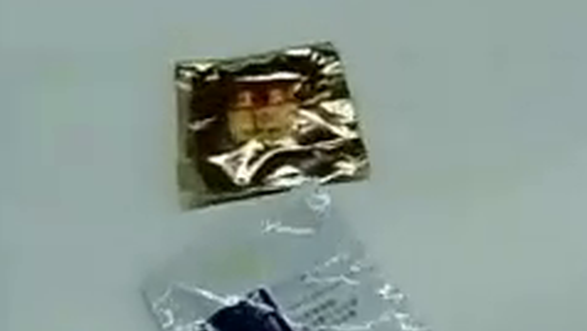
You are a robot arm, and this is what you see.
How wide is the gold sachet where the fingers would close on it in centimetres? No need to be exact. Say it as you would aloud.
Six centimetres.
Measure the straight-line distance from the gold sachet at (267, 122) to the white table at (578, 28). Measure in centimetres. No need to be exact. Say it as you would aloud.
Fifteen centimetres.
Report the depth value at the white table. Measure in centimetres. No need to be exact. Say it as you would aloud.
Twenty-three centimetres.
